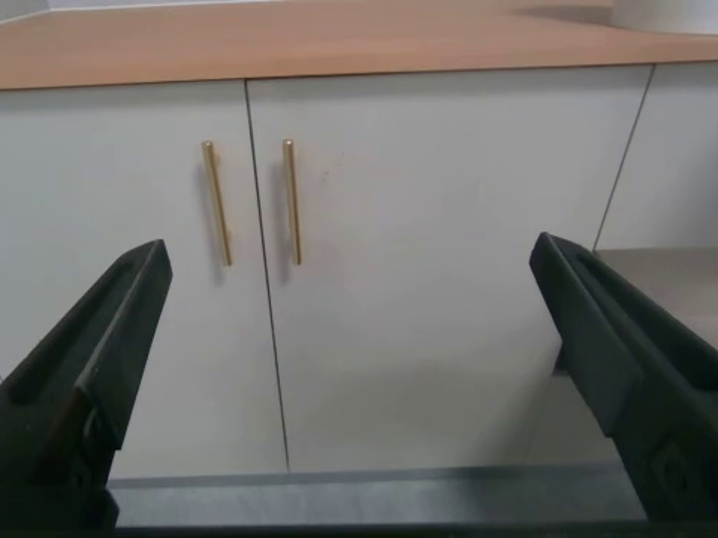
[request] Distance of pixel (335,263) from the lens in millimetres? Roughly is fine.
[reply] 584 mm, roughly.
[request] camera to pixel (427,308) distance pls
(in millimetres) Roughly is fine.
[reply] I'd estimate 638 mm.
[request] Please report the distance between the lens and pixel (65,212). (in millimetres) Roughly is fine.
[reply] It's 511 mm away.
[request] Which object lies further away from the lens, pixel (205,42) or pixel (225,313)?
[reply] Pixel (225,313) lies farther out.
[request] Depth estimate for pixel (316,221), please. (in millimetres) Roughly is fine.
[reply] That's 548 mm.
